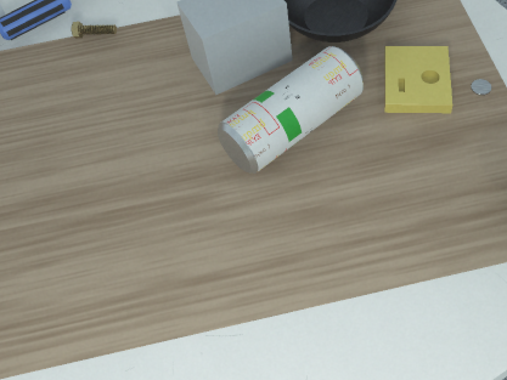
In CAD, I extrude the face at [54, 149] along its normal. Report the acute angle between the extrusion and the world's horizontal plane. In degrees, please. 90 degrees
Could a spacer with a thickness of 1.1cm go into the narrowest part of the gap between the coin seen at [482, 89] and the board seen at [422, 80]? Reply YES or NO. YES
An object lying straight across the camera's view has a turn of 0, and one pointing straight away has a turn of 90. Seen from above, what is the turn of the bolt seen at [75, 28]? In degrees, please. 5 degrees
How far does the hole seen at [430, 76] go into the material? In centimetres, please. 0.8cm
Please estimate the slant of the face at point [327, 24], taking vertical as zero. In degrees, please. 90 degrees
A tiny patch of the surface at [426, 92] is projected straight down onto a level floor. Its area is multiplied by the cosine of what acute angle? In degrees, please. 0 degrees
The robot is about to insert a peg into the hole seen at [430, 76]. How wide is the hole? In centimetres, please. 1.7cm
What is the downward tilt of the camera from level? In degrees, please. 56 degrees
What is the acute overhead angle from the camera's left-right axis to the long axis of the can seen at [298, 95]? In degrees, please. 40 degrees
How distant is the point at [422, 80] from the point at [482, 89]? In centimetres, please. 5.7cm
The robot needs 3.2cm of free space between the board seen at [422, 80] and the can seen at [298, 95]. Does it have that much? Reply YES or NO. NO
